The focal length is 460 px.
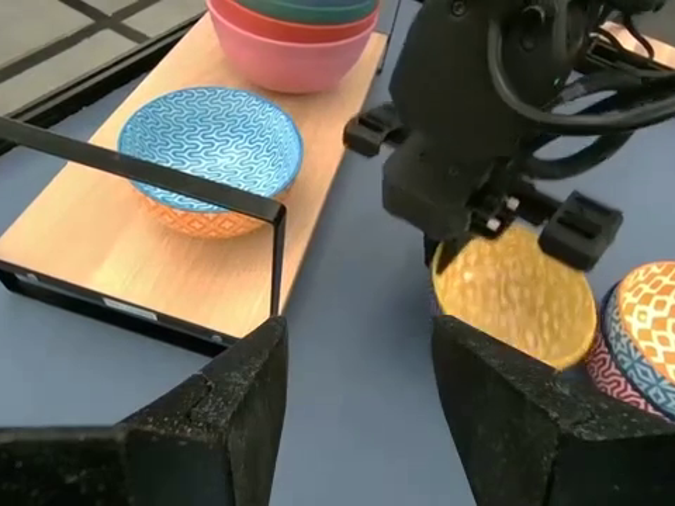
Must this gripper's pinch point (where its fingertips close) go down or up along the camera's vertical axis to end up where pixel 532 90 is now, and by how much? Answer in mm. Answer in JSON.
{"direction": "up", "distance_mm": 83}

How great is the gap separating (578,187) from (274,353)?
1.706ft

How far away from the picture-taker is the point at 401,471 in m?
0.296

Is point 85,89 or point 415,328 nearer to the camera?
point 415,328

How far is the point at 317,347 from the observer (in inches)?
13.21

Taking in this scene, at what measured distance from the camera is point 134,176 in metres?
0.175

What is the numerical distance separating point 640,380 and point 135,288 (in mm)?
327

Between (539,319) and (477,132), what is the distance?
17.2 centimetres

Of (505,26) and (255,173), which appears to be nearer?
(505,26)

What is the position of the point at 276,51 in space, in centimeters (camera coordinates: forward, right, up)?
(35.3, -4.8, 15.7)

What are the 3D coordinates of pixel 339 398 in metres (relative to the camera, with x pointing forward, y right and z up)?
(0.316, 0.001, -0.102)

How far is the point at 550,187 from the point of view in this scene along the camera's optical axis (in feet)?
1.654

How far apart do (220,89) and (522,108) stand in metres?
0.216

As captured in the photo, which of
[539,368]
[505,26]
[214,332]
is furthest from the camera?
[214,332]

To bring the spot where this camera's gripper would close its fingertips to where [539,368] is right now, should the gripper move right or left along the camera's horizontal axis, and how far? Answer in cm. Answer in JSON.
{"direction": "right", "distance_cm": 2.8}

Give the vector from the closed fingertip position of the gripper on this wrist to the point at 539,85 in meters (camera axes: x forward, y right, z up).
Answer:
(0.068, 0.072, 0.085)

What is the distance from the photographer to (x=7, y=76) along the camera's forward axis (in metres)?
1.645

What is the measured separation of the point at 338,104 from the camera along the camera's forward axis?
453 millimetres

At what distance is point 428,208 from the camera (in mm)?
240

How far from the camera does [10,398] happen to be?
0.282 m

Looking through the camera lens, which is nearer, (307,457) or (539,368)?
(539,368)

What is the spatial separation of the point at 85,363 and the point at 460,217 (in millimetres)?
264

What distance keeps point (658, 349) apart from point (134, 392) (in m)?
0.374

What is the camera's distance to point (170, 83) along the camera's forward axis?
41.6cm

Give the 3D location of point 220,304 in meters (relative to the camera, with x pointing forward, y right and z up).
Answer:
(0.294, -0.077, -0.034)

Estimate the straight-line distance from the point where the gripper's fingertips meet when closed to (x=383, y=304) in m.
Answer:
0.263

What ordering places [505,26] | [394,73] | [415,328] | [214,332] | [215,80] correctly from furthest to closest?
1. [215,80]
2. [415,328]
3. [214,332]
4. [394,73]
5. [505,26]
